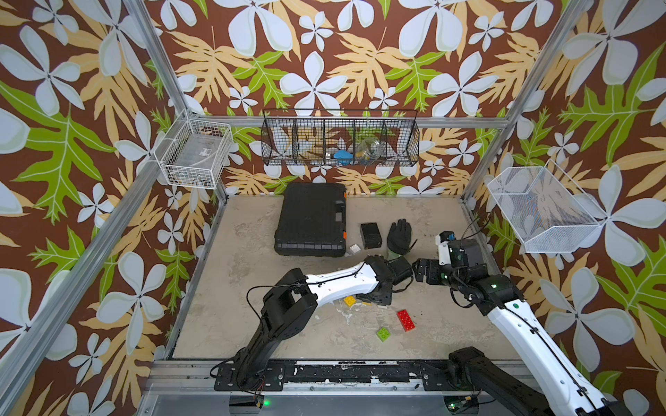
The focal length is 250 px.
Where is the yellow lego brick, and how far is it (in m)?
(350, 301), 0.888 m
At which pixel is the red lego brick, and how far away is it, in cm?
(407, 322), 84.5 cm
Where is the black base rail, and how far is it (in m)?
(432, 375), 0.752 m
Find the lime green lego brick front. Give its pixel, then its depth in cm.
(383, 335), 81.9 cm
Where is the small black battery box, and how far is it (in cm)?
(372, 238), 101.8 cm
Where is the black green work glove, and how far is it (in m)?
(399, 235), 1.071 m
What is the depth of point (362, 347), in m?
0.812
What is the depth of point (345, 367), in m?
0.783
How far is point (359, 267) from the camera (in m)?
0.592
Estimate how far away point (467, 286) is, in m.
0.544
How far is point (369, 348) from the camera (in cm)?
81.0
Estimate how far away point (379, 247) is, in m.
1.030
